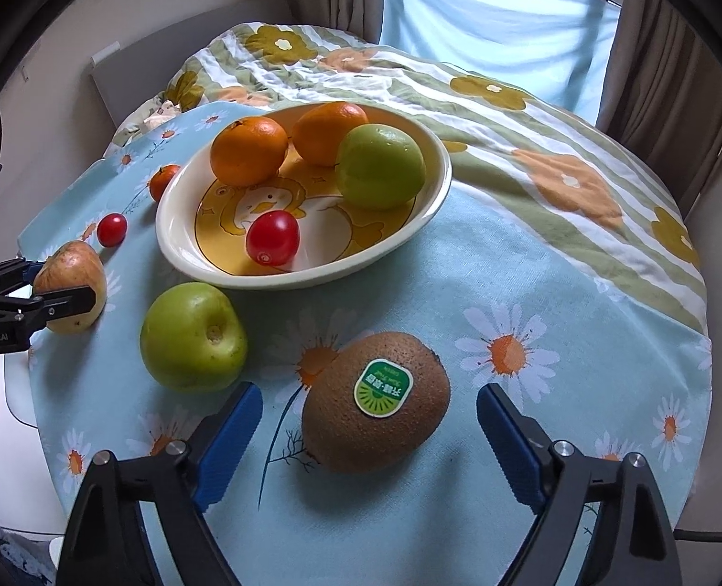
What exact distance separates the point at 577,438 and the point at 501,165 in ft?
1.688

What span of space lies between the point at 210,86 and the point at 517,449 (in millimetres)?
1200

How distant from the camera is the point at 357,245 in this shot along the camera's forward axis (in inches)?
6.70

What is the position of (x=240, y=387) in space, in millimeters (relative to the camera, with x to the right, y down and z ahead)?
(-46, 35, 101)

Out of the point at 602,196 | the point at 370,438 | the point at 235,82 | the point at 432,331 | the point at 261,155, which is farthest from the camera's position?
the point at 235,82

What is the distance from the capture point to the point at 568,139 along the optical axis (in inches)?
23.01

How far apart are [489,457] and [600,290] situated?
0.143m

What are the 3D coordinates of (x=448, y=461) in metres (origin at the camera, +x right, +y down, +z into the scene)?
(0.040, 0.076, 0.114)

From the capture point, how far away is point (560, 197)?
0.451m

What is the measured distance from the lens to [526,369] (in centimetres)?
13.3

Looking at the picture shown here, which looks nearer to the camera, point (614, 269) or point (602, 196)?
point (614, 269)

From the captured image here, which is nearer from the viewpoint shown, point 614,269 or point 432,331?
point 432,331

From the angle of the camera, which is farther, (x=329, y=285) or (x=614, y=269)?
(x=614, y=269)

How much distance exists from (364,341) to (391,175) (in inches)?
3.58

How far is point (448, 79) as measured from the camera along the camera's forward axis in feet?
2.450

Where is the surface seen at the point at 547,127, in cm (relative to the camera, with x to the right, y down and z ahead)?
(51.9, -47.6, 60.6)

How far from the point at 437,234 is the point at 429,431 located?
0.123 m

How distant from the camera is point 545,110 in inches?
25.50

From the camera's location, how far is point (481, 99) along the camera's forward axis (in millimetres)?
674

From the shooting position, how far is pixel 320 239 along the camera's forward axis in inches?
6.87

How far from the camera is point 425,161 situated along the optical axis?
0.179 meters

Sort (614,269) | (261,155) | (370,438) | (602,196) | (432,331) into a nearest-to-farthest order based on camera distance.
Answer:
(370,438), (432,331), (261,155), (614,269), (602,196)

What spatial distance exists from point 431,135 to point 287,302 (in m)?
0.150
